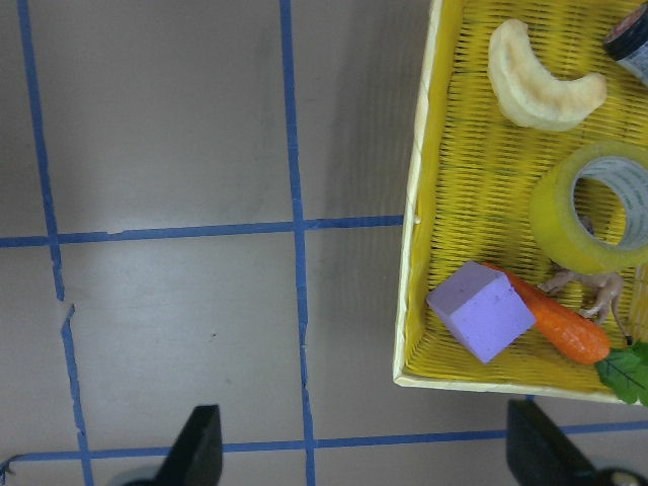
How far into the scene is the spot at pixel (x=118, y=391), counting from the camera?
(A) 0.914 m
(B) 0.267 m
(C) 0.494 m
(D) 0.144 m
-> C
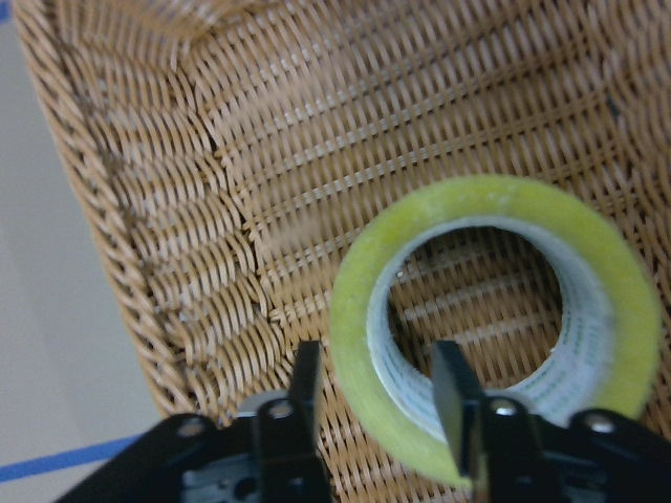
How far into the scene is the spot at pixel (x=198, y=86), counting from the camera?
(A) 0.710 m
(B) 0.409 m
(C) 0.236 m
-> C
